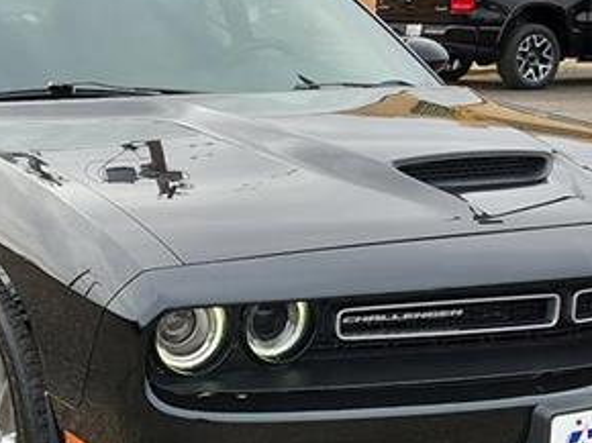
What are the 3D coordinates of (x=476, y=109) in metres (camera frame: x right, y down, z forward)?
(0.51, -0.31, 3.50)

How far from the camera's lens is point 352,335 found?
220cm

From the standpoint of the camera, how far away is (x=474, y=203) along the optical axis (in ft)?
8.15

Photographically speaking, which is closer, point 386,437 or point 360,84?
point 386,437

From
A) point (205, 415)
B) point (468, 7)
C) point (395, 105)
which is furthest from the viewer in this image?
point (468, 7)

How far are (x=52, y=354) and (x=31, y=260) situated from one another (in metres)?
0.19

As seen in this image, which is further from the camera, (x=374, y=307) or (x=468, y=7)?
(x=468, y=7)

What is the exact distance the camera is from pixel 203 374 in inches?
84.5

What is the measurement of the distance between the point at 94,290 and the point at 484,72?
14933 millimetres

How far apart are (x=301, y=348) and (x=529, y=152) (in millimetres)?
917

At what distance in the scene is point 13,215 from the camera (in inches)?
97.7

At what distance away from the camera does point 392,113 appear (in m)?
3.28

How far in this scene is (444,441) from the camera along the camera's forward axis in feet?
7.19

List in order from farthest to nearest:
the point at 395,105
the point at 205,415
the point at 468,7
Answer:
the point at 468,7, the point at 395,105, the point at 205,415

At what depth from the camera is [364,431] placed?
84.4 inches

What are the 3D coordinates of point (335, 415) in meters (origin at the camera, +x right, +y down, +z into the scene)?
(0.07, 0.34, 2.13)

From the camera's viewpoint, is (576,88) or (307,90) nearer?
(307,90)

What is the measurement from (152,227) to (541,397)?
0.77 metres

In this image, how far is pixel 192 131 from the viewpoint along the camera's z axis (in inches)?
116

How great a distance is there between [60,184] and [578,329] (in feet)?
3.45

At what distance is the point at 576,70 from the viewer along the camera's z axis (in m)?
17.6

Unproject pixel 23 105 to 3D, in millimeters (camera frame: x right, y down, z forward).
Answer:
(-700, -298, 3177)

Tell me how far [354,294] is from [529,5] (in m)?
12.3
